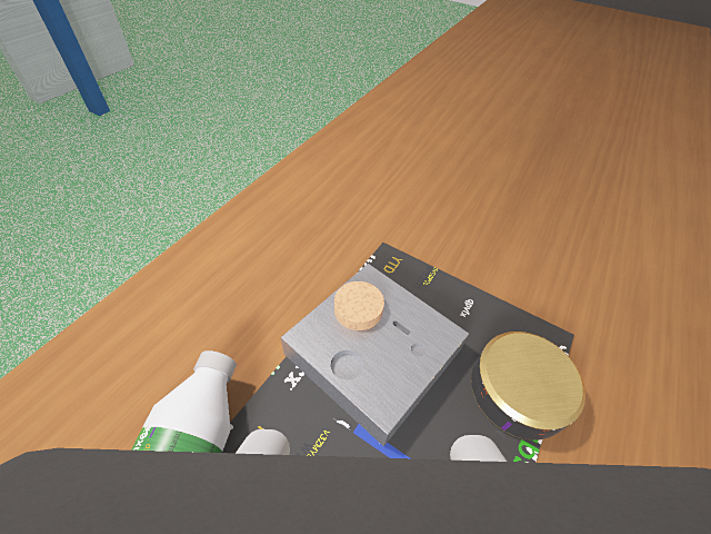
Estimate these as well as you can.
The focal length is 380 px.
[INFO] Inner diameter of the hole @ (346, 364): 1.0 inches
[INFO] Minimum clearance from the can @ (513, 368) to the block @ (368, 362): 0.7 inches
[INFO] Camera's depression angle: 50 degrees
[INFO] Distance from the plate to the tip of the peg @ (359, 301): 0.5 inches
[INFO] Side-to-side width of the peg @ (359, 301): 1.8 inches
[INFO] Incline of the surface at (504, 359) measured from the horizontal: 0 degrees
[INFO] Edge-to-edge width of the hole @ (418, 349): 0.5 inches
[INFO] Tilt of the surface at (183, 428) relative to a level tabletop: 17 degrees
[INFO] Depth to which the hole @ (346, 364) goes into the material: 0.3 inches
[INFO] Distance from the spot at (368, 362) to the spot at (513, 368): 4.7 inches
